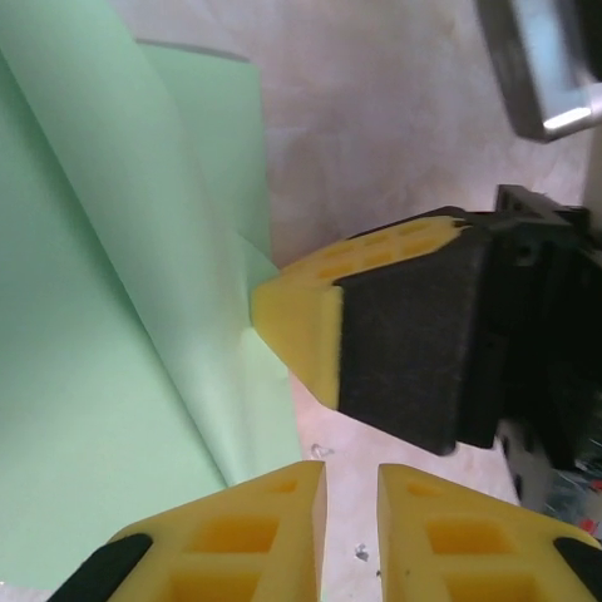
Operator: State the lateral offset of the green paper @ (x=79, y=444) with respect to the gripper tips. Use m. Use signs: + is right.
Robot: -0.065
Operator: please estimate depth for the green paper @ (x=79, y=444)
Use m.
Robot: 0.116
